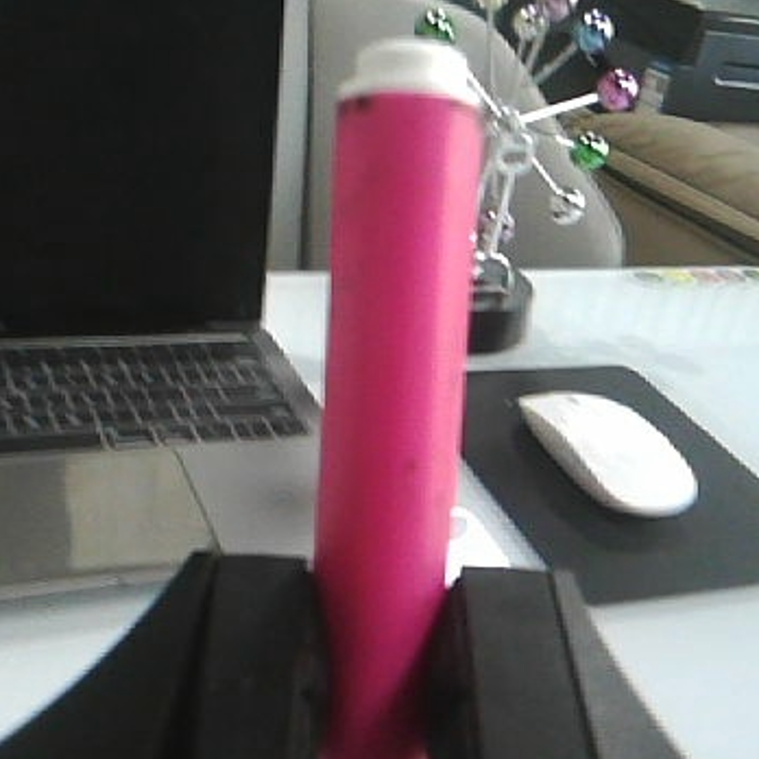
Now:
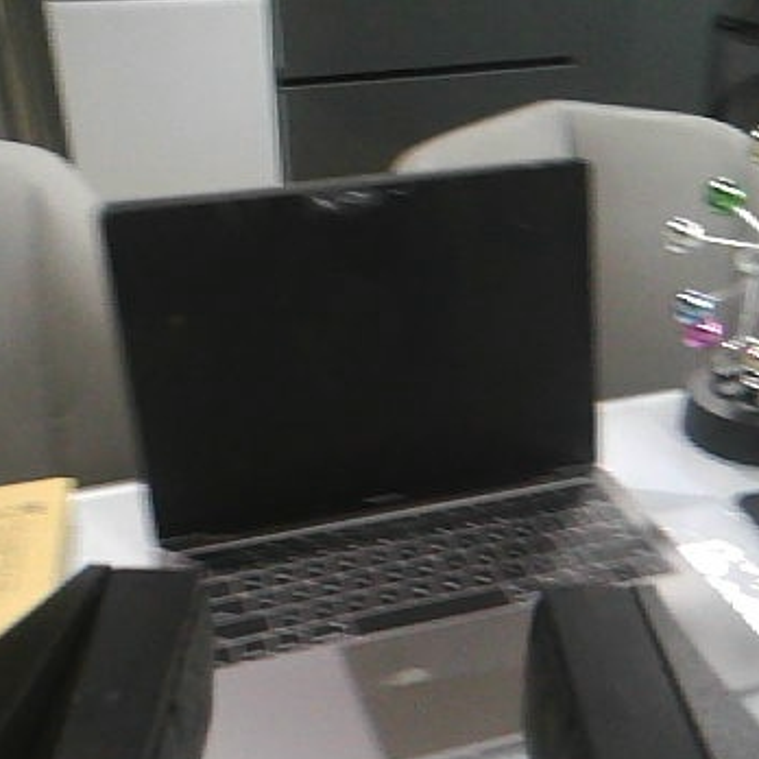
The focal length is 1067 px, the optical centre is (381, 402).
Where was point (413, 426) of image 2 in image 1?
[23, 239]
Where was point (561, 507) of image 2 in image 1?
[202, 360]
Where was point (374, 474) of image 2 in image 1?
out of view
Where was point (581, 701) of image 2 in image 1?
on the gripper
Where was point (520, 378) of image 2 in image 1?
[167, 202]
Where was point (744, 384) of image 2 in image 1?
hidden
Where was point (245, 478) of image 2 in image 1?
out of view
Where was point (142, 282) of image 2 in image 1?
out of view
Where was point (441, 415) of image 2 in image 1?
[62, 231]
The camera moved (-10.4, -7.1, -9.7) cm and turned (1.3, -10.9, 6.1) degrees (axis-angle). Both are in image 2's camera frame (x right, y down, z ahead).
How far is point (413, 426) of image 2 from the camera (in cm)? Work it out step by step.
Same point in image 1: (23, 239)
Lens distortion: small
Without the rotation = (23, 239) rotated by (-1.3, 10.9, -6.1) degrees = (225, 297)
Disparity in x = 225 - 413 = -188 px
Pixels from centre = 225 - 381 = -156 px
Depth = (focal length · move right - pixels from centre · move ahead) / disparity = (1067 · (-10.4) - (-156) · (-9.7)) / (-188) = (-11096.8 - 1513.2) / (-188) = -12610 / (-188) = 67.1 cm
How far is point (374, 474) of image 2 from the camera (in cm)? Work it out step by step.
Same point in image 1: out of view, so can't triangulate
Depth ≈ 67.9 cm
